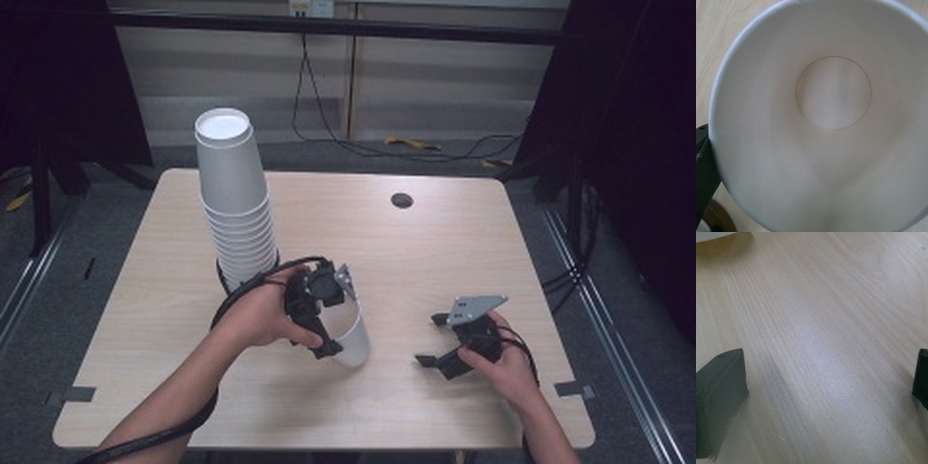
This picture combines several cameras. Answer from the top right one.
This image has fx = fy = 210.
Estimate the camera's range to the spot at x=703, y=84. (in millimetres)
190 millimetres

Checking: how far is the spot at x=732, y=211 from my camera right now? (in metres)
0.181 metres

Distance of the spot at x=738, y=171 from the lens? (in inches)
3.1 inches

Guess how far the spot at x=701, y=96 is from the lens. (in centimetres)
18.9 centimetres

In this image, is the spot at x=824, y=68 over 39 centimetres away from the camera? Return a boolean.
False

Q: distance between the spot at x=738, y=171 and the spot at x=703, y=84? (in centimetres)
14.2 centimetres

